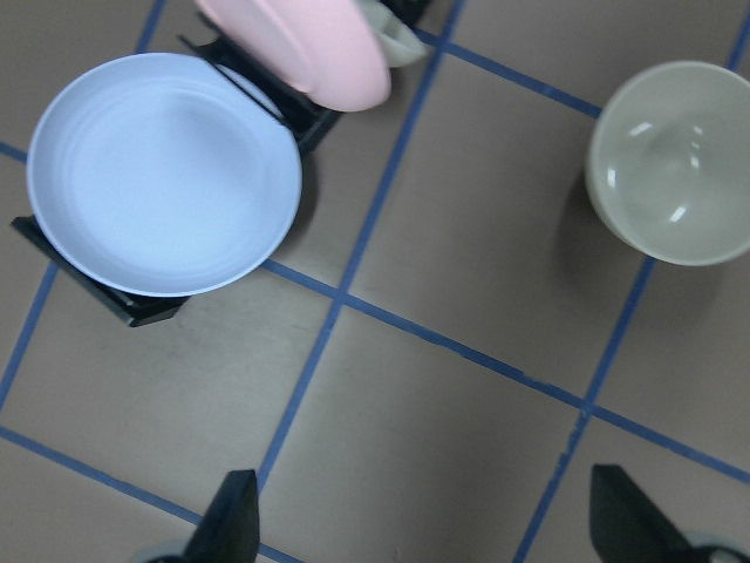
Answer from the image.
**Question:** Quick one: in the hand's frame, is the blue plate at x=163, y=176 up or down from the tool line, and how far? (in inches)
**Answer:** It's 4.4 in up.

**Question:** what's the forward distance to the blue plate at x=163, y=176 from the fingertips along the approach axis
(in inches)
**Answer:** Approximately 12.1 in.

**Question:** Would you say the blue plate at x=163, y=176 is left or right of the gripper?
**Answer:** The blue plate at x=163, y=176? left.

